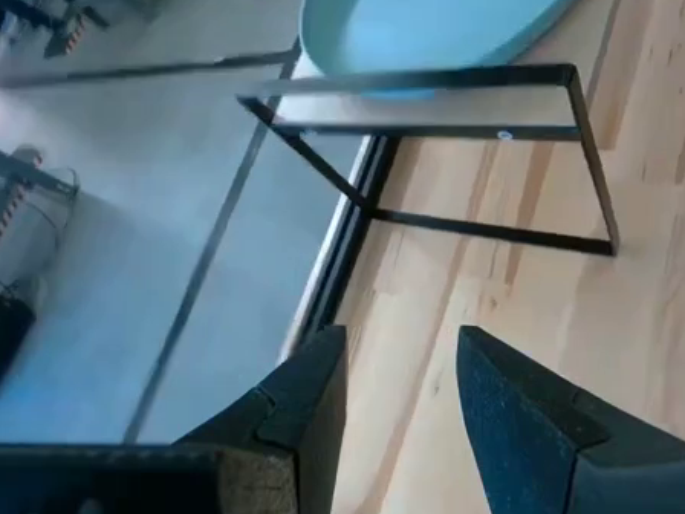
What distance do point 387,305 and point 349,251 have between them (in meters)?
0.062

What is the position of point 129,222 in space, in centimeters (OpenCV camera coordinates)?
(-100.8, -16.2, 238.6)

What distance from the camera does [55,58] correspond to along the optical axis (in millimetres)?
3777

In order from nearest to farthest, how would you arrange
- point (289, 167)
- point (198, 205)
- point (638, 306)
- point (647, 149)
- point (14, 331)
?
point (638, 306) → point (647, 149) → point (289, 167) → point (198, 205) → point (14, 331)

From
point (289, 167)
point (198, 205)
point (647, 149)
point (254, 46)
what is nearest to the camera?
point (647, 149)

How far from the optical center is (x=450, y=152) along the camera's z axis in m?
0.431

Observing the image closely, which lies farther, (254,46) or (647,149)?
(254,46)

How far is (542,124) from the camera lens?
0.725 feet

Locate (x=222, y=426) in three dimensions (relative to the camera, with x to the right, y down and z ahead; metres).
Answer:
(-0.015, 0.021, 0.063)

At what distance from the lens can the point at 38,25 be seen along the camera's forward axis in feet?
11.812

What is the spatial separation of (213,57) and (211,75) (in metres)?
0.132

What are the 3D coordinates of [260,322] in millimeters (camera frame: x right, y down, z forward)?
(-274, 219, 1679)

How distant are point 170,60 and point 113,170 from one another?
689 mm

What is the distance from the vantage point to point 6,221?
2864 mm

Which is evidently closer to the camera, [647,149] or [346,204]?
[647,149]

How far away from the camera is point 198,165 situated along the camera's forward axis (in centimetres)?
224.3

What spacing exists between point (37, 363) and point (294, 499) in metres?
2.778

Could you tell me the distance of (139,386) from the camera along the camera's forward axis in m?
1.906

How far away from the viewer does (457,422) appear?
1.123ft

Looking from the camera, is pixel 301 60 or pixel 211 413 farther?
pixel 211 413

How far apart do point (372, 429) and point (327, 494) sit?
31.1 cm

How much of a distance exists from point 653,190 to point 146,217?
2296mm

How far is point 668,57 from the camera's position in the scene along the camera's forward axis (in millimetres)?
353
